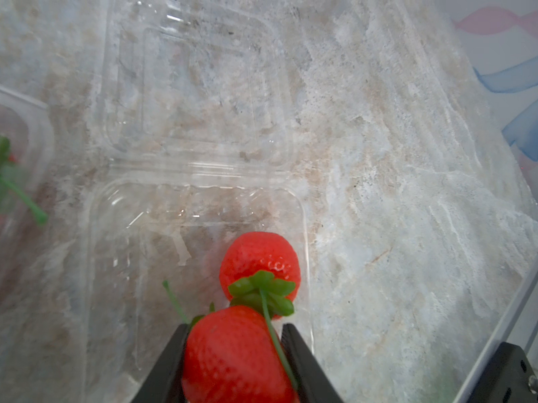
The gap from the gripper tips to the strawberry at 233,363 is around 25 millimetres.
